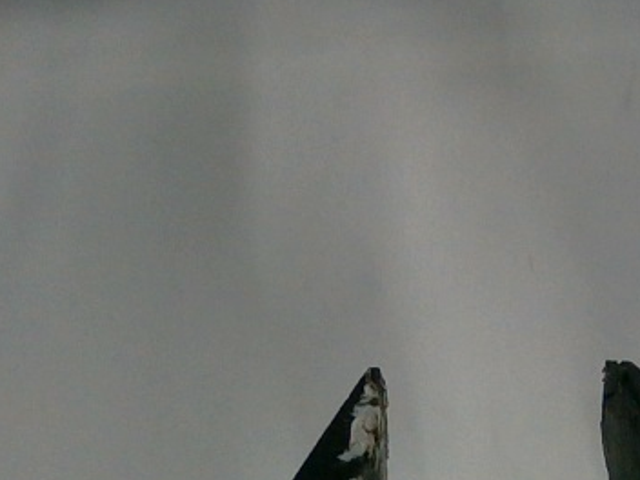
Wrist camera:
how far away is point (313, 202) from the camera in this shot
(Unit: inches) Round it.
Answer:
10 in
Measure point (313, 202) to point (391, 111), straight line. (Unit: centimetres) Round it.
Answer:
5 cm
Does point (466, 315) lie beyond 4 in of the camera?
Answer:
Yep
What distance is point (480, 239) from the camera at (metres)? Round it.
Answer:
0.23 m
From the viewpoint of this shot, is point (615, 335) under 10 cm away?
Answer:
Nope
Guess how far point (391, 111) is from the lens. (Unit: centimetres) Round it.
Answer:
26 cm
